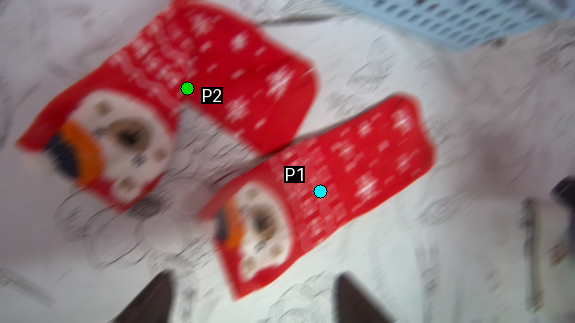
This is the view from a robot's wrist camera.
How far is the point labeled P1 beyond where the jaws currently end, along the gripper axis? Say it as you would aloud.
ten centimetres
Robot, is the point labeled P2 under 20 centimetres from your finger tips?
yes
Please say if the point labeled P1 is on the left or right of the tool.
right
